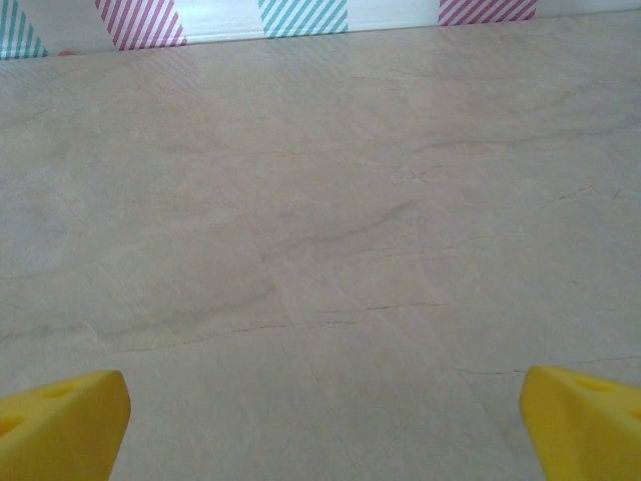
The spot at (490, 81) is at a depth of 12.1 inches.
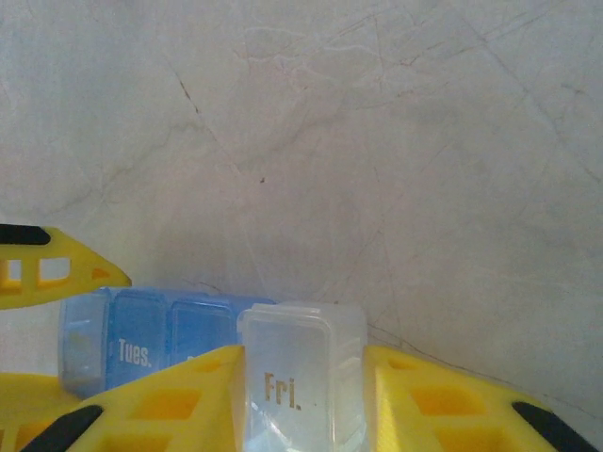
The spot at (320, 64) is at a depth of 4.3 inches.
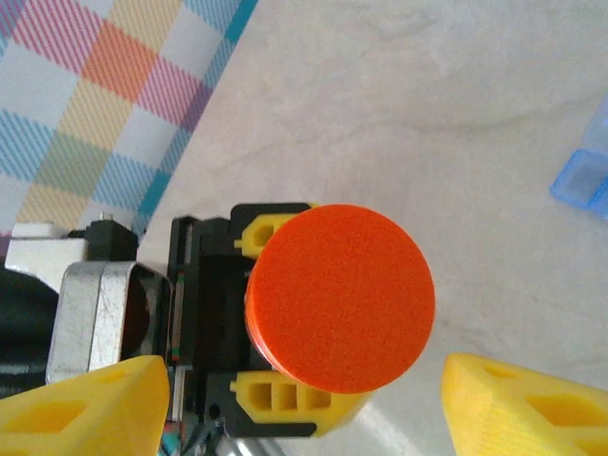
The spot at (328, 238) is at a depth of 4.1 inches.
